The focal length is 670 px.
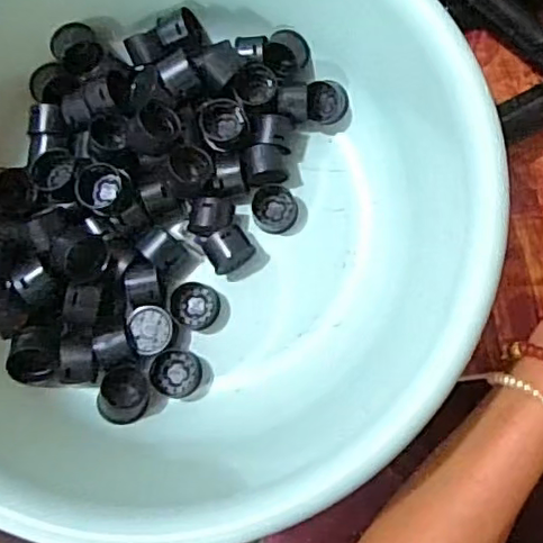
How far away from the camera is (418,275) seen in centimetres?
35.0

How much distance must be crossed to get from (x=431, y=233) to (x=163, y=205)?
0.15 meters

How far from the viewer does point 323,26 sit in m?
0.36

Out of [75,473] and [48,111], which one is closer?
[75,473]

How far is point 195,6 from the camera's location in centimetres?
38.6

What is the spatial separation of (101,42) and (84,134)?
60 millimetres

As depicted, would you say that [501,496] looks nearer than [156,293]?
Yes

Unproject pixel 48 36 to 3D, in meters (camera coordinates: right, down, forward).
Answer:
(-0.126, -0.134, 0.379)

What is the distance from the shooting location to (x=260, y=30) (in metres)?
0.39

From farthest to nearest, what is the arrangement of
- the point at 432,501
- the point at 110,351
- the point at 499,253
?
the point at 110,351
the point at 432,501
the point at 499,253

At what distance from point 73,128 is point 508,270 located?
0.26 metres

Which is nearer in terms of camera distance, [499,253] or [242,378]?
[499,253]

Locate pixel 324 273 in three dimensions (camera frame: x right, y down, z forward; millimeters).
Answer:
(30, 0, 383)

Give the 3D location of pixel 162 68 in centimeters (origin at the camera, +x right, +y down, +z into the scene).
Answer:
(-6.0, -11.3, 36.5)

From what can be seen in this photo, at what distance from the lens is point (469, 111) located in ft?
0.98

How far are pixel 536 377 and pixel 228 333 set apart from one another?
164 millimetres

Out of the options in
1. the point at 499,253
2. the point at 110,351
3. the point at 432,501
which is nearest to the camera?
the point at 499,253

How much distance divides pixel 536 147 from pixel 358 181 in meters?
0.11

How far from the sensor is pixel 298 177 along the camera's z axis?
0.40 m

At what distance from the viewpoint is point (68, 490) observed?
0.34m

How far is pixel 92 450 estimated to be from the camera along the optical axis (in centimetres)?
35.8

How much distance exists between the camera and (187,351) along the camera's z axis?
0.38 metres

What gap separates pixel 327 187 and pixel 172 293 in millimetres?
107
